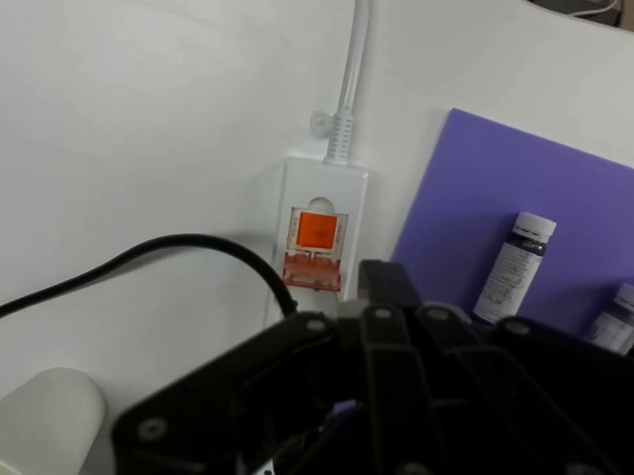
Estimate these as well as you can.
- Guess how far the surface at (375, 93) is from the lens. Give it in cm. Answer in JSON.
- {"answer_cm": 30.2}
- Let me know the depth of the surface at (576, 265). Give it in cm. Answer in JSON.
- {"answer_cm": 32.9}
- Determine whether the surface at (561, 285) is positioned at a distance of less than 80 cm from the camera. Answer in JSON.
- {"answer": true}
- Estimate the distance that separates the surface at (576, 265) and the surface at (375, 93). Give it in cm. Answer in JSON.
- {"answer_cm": 17.6}
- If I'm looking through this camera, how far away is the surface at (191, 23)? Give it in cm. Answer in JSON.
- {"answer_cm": 28.9}
